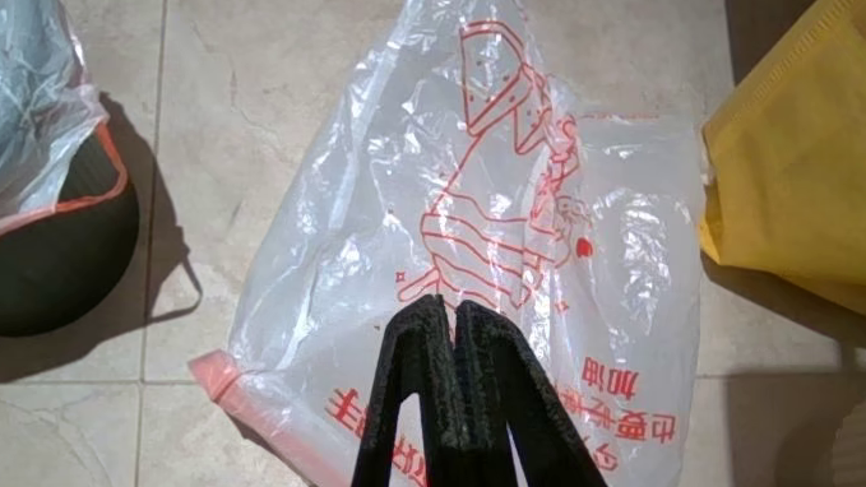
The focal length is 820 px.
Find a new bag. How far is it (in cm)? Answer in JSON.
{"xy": [486, 191], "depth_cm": 63.1}
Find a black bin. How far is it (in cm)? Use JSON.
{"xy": [40, 269], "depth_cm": 57.7}
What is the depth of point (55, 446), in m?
0.67
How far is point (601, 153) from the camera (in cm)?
61.7
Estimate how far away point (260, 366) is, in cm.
57.9
